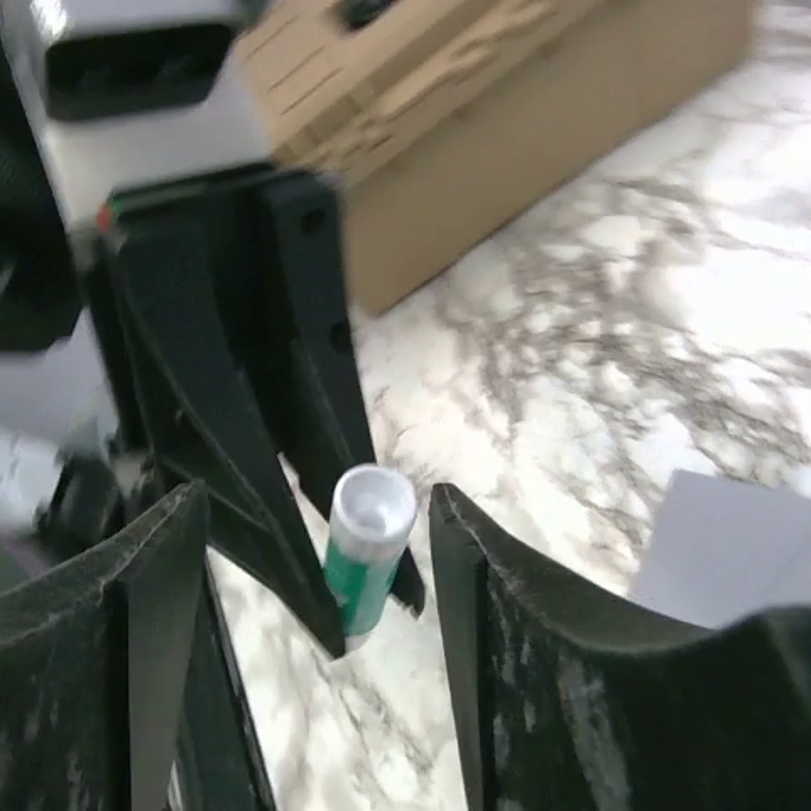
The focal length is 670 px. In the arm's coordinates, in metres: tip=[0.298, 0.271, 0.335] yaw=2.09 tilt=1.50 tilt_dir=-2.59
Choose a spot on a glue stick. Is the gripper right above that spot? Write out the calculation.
Glue stick: at (367, 549)
Going straight down, the gripper lands at: (335, 507)
Offset right in the image ≈ 0.004 m
Offset up in the image ≈ -0.009 m
Image right, in the arm's axes = (cos(yaw), sin(yaw)) = (cos(2.09), sin(2.09)) = (-0.496, 0.868)
Image up, in the arm's axes = (-sin(yaw), cos(yaw)) = (-0.868, -0.496)
Move = offset right × image right + offset up × image up = 0.004 × (-0.496, 0.868) + (-0.009) × (-0.868, -0.496) = (0.006, 0.008) m
Goal = tip + move = (0.298, 0.271) + (0.006, 0.008) = (0.304, 0.279) m
Length of the move = √(0.006² + 0.008²) = 0.010 m
Lined up (within 0.02 m)? 0.010 < 0.02, so yes
